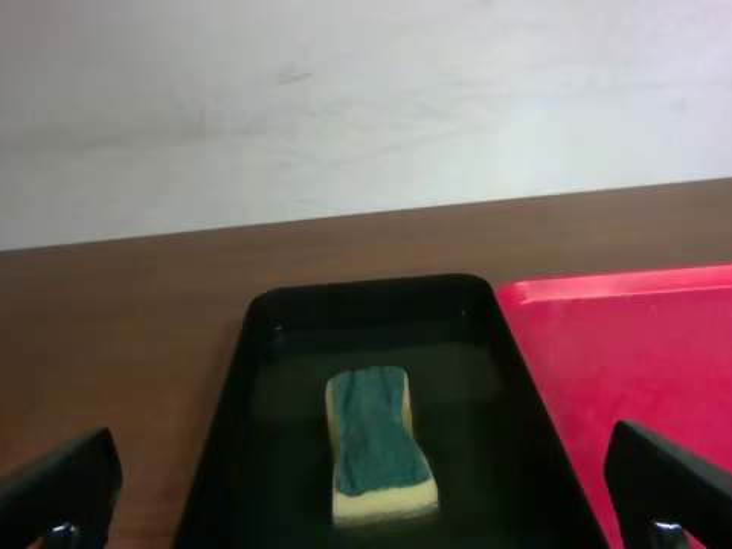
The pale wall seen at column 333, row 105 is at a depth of 56.5 centimeters.
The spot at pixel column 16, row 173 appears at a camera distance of 58.5 centimeters.
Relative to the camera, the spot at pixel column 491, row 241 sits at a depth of 53.8 centimeters.
